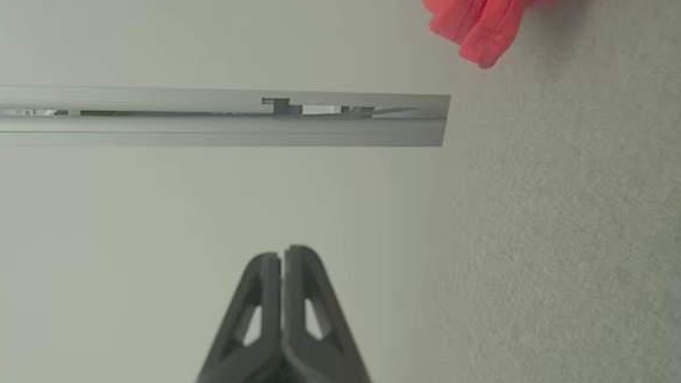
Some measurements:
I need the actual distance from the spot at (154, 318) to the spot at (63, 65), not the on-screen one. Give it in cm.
My estimate is 37.1 centimeters.
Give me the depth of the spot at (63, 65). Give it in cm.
About 69.8 centimeters from the camera.
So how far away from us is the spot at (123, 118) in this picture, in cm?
Around 73.0 centimeters.
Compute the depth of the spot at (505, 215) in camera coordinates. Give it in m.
The depth is 0.329 meters.
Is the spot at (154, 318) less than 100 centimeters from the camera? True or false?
True
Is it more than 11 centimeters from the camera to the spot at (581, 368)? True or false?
True
